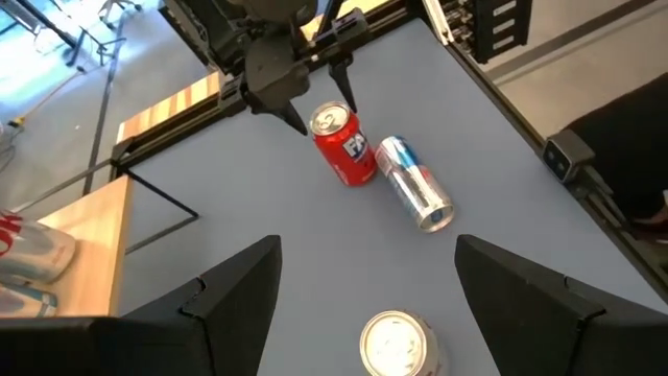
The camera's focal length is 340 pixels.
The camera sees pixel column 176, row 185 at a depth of 689 millimetres.
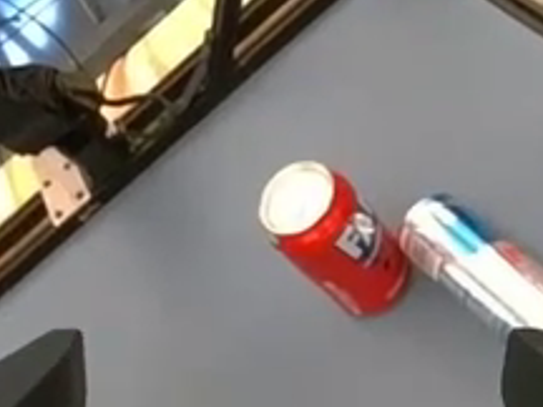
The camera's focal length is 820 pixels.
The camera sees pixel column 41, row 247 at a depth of 854 millimetres.
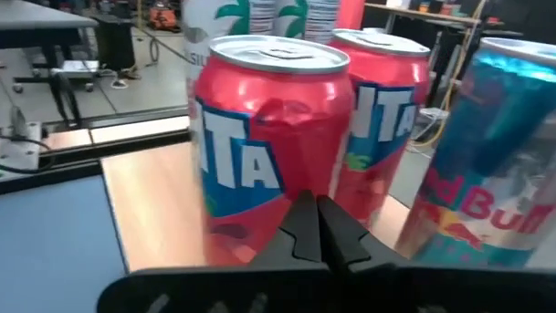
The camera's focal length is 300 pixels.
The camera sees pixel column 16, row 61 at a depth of 3096 millimetres.
